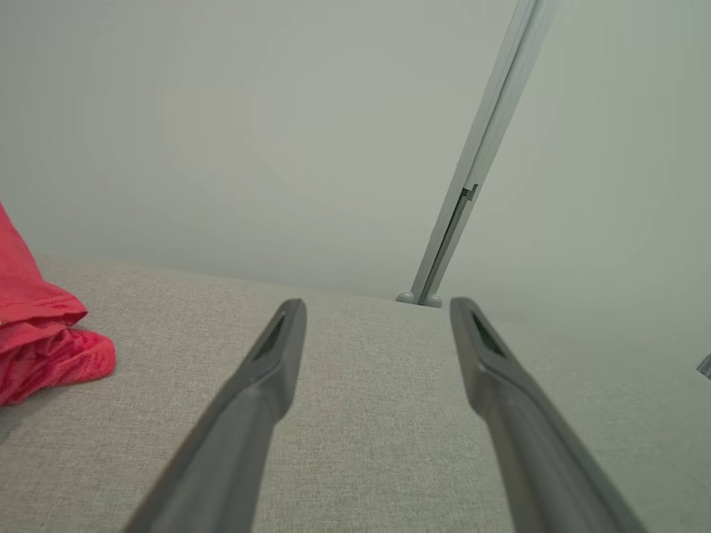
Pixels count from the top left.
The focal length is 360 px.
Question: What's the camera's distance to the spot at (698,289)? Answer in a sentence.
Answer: The picture puts the spot at (698,289) at a depth of 889 millimeters.

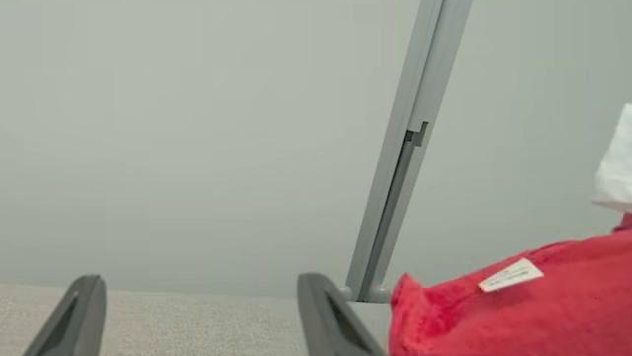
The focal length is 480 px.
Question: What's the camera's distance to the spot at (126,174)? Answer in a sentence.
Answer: The picture puts the spot at (126,174) at a depth of 638 millimeters.

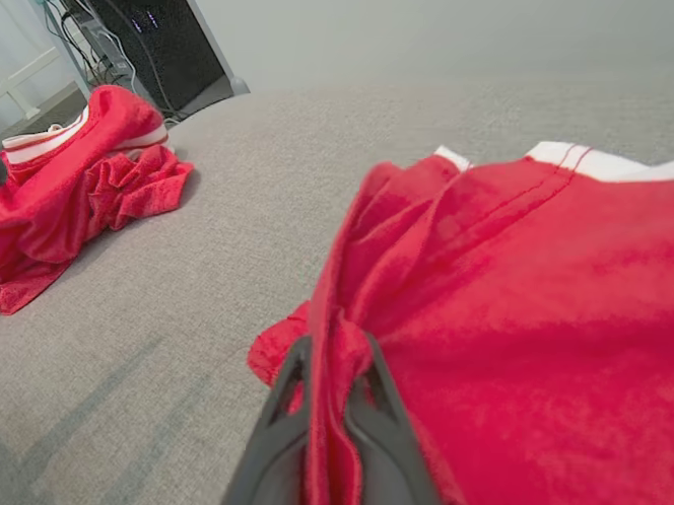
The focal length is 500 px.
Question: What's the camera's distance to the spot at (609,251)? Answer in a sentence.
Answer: The picture puts the spot at (609,251) at a depth of 138 millimeters.

